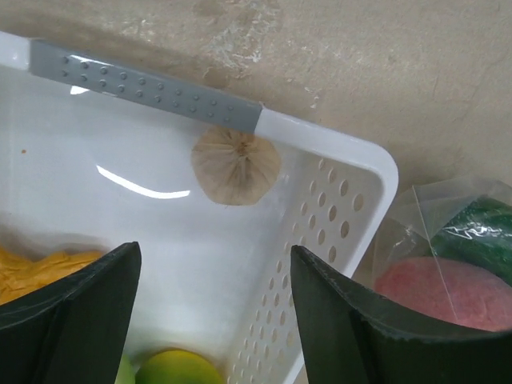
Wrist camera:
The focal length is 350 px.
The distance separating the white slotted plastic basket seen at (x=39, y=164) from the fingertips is 13.8 cm.
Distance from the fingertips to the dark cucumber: 14.5 cm.
